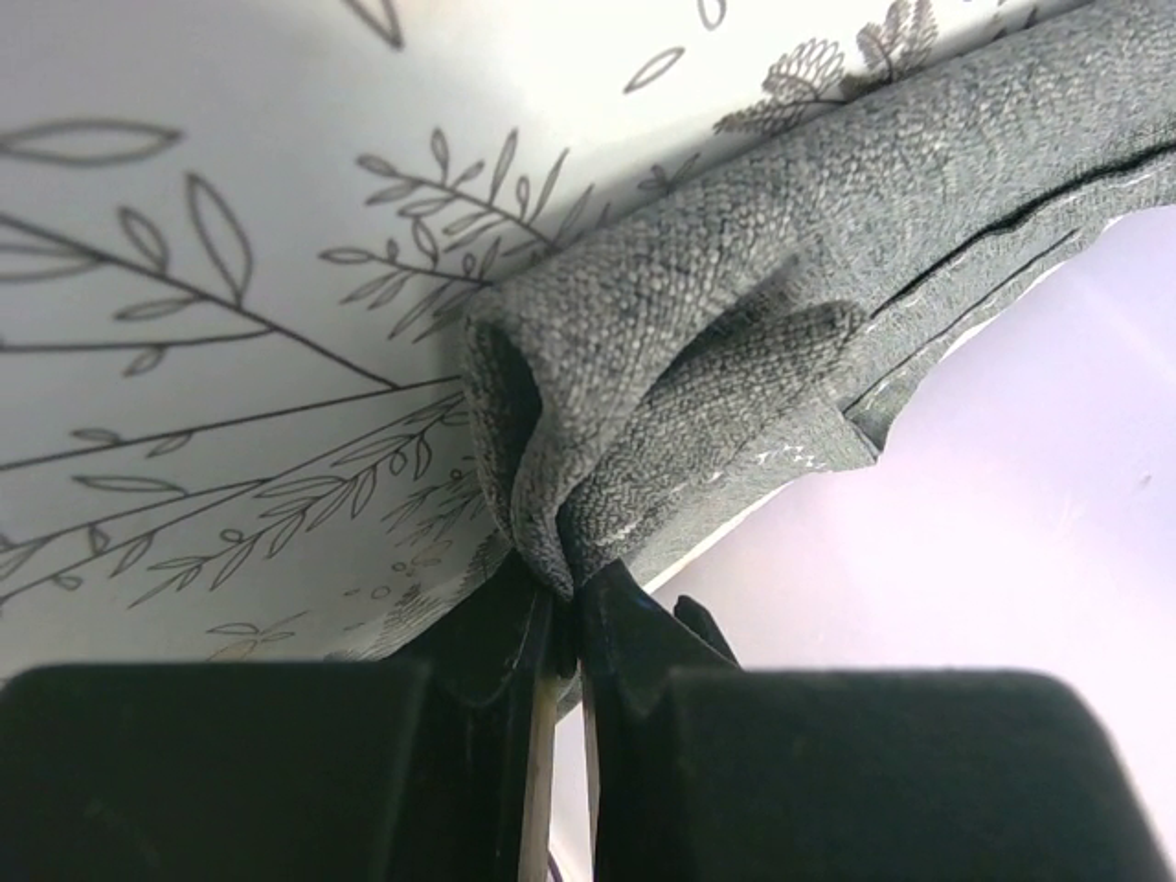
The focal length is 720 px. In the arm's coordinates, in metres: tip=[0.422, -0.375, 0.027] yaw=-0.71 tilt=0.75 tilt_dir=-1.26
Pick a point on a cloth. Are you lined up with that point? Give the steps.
Cloth: at (728, 344)
Spot straight below the gripper: (553, 517)
Gap right in the image ≈ 0.028 m
Gap up in the image ≈ 0.056 m
Image right, in the arm's axes = (cos(yaw), sin(yaw)) = (cos(-0.71), sin(-0.71)) = (0.758, -0.652)
Image up, in the arm's axes = (-sin(yaw), cos(yaw)) = (0.652, 0.758)
Move = gap right · image right + gap up · image up = 0.028 · (0.758, -0.652) + 0.056 · (0.652, 0.758) = (0.058, 0.024) m
Target = tip + move = (0.422, -0.375) + (0.058, 0.024) = (0.480, -0.351) m
Distance to move = √(0.058² + 0.024²) = 0.063 m
Lined up (within 0.02 m)? 0.063 ≥ 0.02, so no
